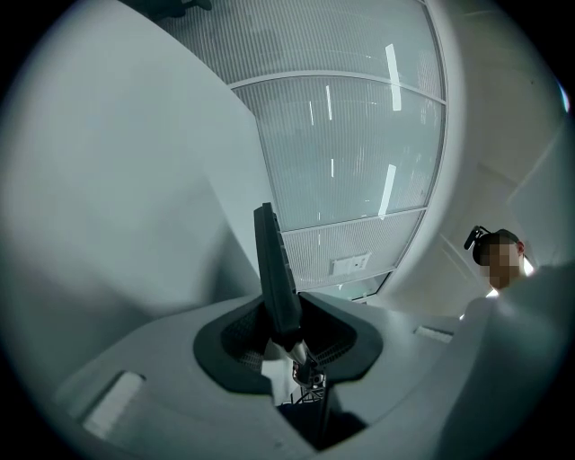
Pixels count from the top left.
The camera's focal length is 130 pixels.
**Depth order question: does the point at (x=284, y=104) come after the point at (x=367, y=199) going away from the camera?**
No

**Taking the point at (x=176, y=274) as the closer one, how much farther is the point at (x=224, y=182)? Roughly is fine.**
It's 12cm farther away.

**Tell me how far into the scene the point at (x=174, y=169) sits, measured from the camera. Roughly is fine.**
Around 10cm.

